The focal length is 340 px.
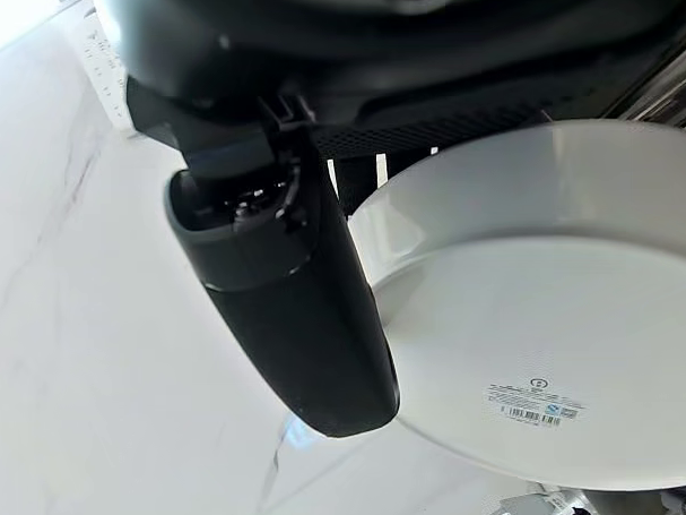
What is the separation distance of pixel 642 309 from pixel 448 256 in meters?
0.06

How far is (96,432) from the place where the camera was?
45.8cm

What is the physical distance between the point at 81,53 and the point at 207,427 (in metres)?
0.64

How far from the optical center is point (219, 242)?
0.181 ft

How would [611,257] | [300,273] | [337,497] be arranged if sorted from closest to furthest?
[300,273], [611,257], [337,497]

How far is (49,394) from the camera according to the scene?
0.47 meters

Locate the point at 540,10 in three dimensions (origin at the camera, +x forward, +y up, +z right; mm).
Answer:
(46, 32, 26)

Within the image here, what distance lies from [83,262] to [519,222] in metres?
0.60

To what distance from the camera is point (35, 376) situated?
47.5 centimetres

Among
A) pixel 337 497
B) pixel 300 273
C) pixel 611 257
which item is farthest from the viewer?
pixel 337 497

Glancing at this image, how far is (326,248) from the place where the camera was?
62 mm

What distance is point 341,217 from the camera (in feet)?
0.22

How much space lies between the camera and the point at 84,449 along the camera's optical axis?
1.488 ft

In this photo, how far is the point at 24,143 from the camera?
1.809ft

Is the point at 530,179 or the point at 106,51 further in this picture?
the point at 106,51

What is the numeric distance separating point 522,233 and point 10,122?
31.10 inches

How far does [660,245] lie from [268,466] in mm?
494

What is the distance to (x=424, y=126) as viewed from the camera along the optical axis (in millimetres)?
78

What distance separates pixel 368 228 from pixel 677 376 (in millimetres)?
113

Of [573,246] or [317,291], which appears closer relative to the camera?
[317,291]

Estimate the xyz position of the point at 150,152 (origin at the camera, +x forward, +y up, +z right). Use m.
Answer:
(0.544, 0.166, -0.305)

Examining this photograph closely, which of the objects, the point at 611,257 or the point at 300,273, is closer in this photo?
the point at 300,273

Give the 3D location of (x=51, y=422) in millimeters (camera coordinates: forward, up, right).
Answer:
(461, -232, -410)
